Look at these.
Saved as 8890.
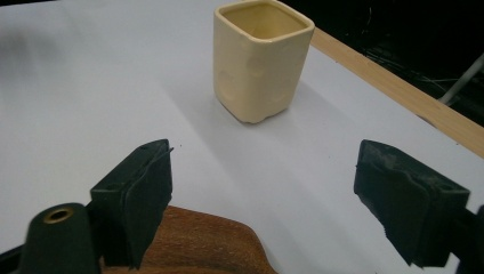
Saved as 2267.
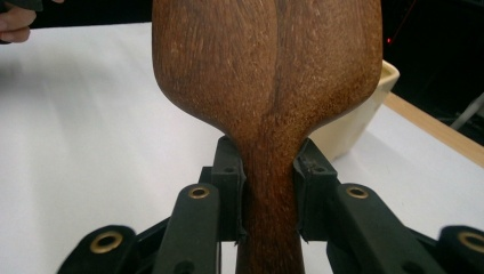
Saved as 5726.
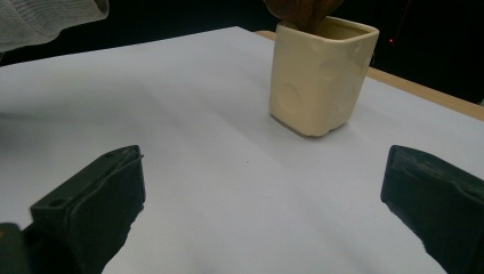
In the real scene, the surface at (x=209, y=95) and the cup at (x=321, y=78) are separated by 17 cm, point to point.
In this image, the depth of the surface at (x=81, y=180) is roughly 7 cm.
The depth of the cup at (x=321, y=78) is 23 cm.
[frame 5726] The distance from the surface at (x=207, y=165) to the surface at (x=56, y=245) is 19 cm.
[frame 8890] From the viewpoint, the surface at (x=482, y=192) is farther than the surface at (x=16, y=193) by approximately 4 cm.
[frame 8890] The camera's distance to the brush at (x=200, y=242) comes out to 16 cm.
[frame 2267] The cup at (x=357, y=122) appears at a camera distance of 24 cm.
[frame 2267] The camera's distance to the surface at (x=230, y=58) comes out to 8 cm.
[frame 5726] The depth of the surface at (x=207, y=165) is 24 cm.
